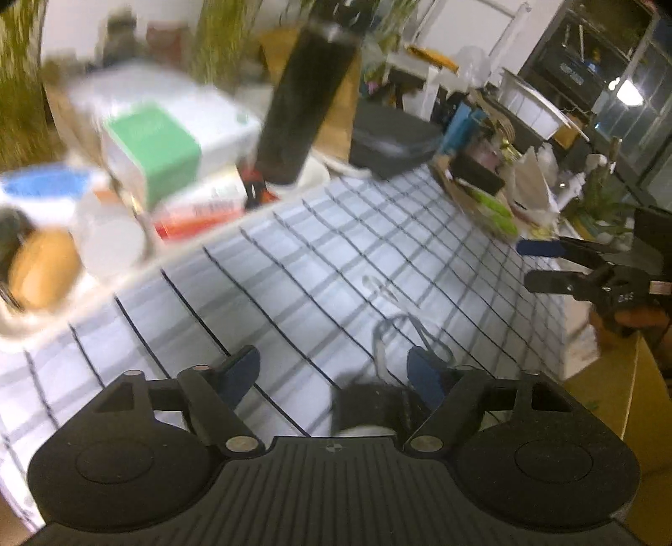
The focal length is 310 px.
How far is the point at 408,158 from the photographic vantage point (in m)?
0.436

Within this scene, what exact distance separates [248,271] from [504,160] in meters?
0.656

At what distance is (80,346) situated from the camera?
0.537ft

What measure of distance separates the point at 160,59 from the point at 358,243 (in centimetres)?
58.1

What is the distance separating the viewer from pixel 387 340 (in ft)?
0.935

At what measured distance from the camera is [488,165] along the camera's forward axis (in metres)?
0.626

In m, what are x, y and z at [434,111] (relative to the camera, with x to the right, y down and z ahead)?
(0.230, -0.382, 0.609)

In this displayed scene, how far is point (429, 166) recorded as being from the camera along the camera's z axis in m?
0.594

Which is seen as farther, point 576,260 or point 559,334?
point 559,334

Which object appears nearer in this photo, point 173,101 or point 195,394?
point 195,394

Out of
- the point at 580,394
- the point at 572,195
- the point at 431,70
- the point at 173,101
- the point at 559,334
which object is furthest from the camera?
the point at 572,195

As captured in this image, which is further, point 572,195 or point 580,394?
point 572,195

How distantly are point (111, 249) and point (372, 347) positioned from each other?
9.05 inches

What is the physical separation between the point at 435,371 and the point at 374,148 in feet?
1.201

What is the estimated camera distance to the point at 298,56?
0.823ft

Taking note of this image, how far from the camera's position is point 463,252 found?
43.6cm

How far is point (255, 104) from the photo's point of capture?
480mm

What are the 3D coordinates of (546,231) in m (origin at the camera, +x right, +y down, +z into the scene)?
(0.555, -0.124, 0.667)

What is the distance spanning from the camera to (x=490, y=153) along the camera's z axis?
2.007ft

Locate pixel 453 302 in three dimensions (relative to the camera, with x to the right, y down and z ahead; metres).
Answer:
(0.145, 0.028, 0.355)

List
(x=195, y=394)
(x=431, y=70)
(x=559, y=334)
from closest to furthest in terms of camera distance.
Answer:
1. (x=195, y=394)
2. (x=559, y=334)
3. (x=431, y=70)

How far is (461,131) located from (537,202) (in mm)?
245

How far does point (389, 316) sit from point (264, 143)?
0.235 metres
